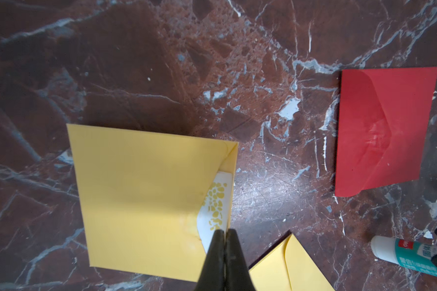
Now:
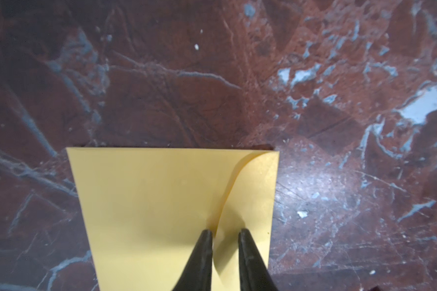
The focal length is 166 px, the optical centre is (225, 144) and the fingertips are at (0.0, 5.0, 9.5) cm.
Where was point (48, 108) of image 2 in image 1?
[35, 123]
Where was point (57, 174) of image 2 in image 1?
[40, 174]
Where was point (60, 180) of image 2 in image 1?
[43, 179]
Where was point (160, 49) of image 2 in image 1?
[124, 80]
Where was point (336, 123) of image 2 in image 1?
[243, 122]
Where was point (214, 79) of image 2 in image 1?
[162, 98]
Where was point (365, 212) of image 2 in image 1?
[271, 178]
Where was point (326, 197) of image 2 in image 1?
[245, 170]
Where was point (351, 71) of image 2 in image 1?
[246, 91]
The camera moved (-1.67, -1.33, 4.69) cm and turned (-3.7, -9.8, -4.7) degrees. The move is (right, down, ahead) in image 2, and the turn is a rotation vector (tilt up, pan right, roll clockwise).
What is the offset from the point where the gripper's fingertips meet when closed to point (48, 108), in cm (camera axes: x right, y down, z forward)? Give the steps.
In image 1: (35, 123)
Lens distortion: small
Corrected for the turn = (35, 123) rotated by (3.7, 9.8, 4.7) degrees = (91, 104)
Shift in x = 91 - 48 = 43 px
Pixels from centre = 91 - 225 = -134 px
Depth = (focal length * move right - pixels from centre * move ahead) / shift = (166 * (-1.67) - (-134) * 4.69) / 43 = (-277.22 - (-628.46)) / 43 = 351.24 / 43 = 8.2 cm
Right of the camera = (x - centre x) * depth / focal length = (48 - 225) * 8.2 / 166 = -8.7 cm
Down from the camera = (y - centre y) * depth / focal length = (108 - 144) * 8.2 / 166 = -1.8 cm
From the fingertips = (right, down, depth) - fingertips = (-8.7, -1.8, 8.2) - (0.0, 5.0, 9.5) = (-8.7, -6.8, -1.3) cm
Between the fingers? no
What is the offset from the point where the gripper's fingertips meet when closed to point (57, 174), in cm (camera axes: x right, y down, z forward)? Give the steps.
In image 1: (40, 174)
Lens distortion: small
Corrected for the turn = (40, 174) rotated by (3.7, 9.8, 4.7) degrees = (94, 148)
Shift in x = 94 - 57 = 37 px
Pixels from centre = 94 - 225 = -131 px
Depth = (focal length * move right - pixels from centre * move ahead) / shift = (166 * (-1.67) - (-131) * 4.69) / 37 = (-277.22 - (-614.39)) / 37 = 337.17 / 37 = 9.1 cm
Right of the camera ~ -9.3 cm
Down from the camera ~ 1.5 cm
From the fingertips = (right, down, depth) - fingertips = (-9.3, 1.5, 9.1) - (0.0, 5.0, 9.5) = (-9.3, -3.5, -0.4) cm
Between the fingers? no
